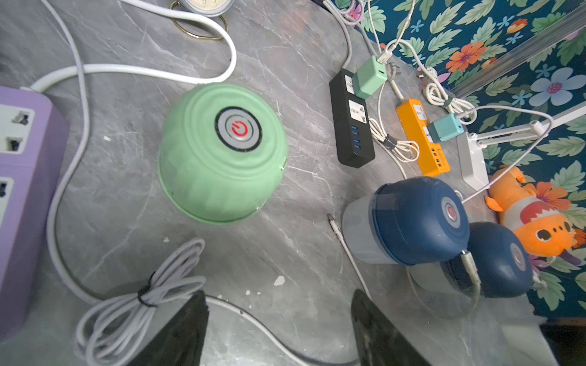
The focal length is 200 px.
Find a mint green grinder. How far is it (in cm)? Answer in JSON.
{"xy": [224, 150], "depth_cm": 11.8}
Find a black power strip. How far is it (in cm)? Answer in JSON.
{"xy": [355, 146], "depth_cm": 30.2}
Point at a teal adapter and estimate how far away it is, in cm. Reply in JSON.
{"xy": [369, 78], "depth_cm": 31.8}
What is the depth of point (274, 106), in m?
0.294
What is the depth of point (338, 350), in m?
0.225
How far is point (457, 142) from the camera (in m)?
0.551
